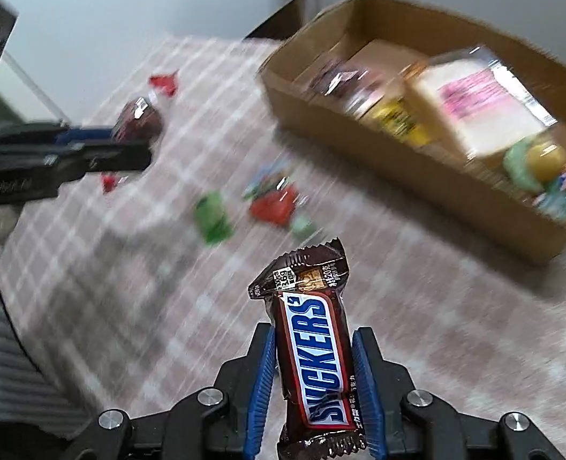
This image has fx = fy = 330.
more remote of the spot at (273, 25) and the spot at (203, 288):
the spot at (273, 25)
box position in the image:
(416, 149)
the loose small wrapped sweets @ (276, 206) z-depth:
23.7 cm
